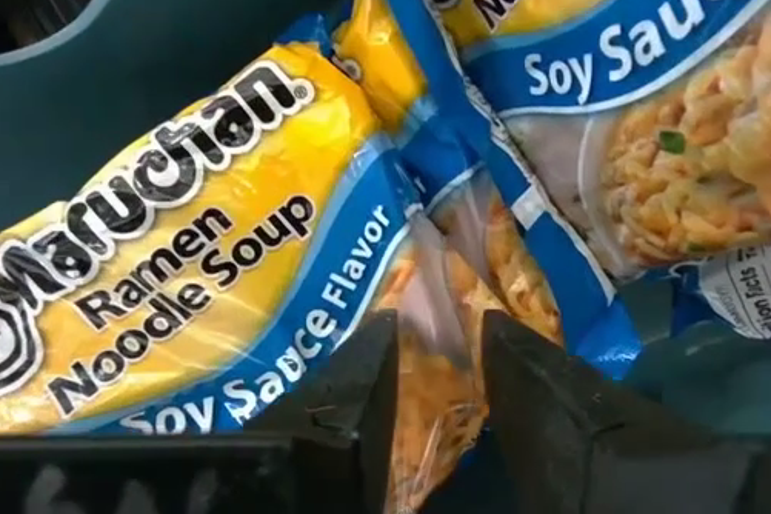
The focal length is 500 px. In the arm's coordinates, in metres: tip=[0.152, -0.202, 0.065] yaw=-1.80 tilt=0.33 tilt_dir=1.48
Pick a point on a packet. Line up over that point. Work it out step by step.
Packet: at (676, 76)
Going straight down, the gripper lands at: (441, 330)
Error right in the picture ~ 0.038 m
Error up in the picture ~ 0.054 m
Picture right, in the arm's axes = (cos(yaw), sin(yaw)) = (cos(-1.80), sin(-1.80)) = (-0.227, -0.974)
Picture up, in the arm's axes = (-sin(yaw), cos(yaw)) = (0.974, -0.227)
Move = error right * picture right + error up * picture up = 0.038 * (-0.227, -0.974) + 0.054 * (0.974, -0.227) = (0.044, -0.049) m
Target = tip + move = (0.152, -0.202) + (0.044, -0.049) = (0.196, -0.251) m
Distance to move = sqrt(0.044**2 + (-0.049)**2) = 0.066 m
Lined up before moving (within 0.02 m)? 0.066 >= 0.02, so no
